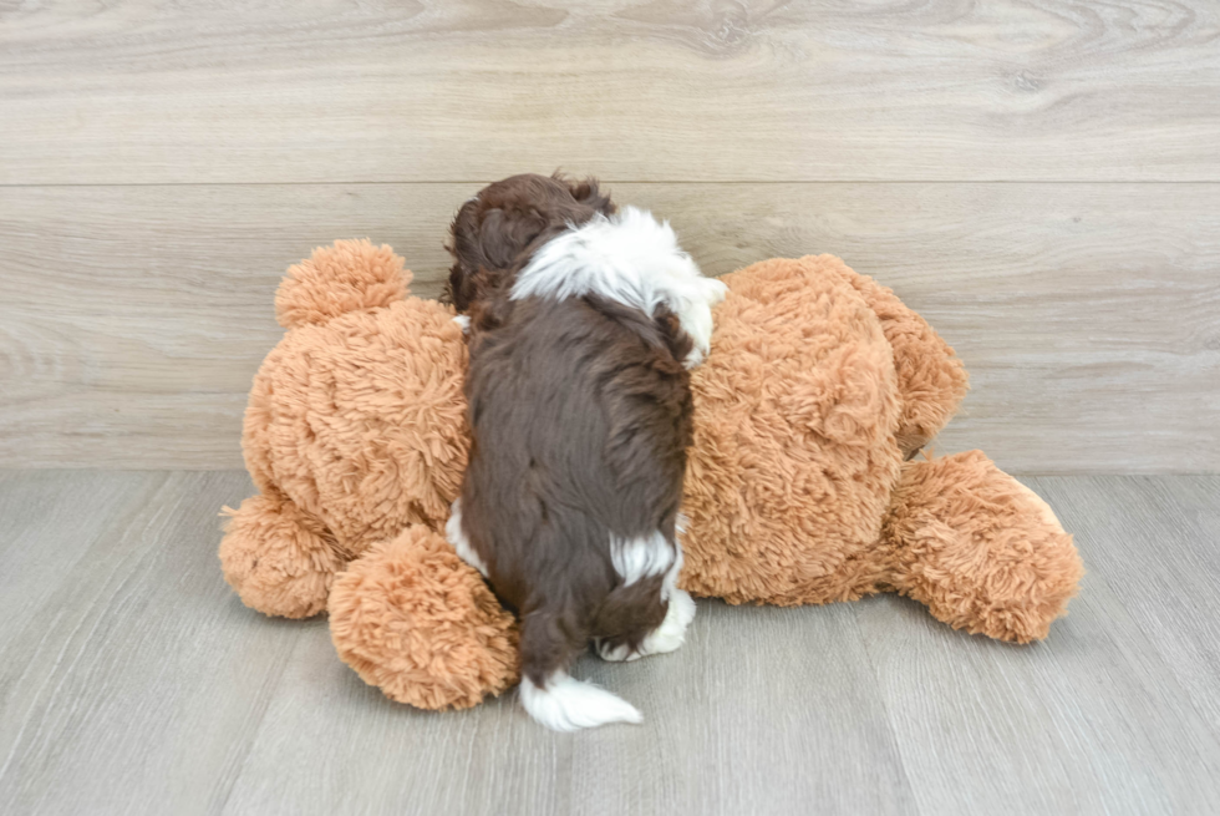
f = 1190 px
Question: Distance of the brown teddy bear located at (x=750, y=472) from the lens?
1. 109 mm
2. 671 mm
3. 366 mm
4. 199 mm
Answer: 2

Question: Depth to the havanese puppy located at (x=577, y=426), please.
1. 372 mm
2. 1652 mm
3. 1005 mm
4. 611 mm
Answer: 4

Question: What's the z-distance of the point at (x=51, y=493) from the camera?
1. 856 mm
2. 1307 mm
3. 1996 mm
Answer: 1

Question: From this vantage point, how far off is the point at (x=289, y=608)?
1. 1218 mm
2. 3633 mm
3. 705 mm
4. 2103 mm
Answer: 3

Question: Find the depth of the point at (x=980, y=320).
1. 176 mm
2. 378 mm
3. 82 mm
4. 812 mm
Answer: 4

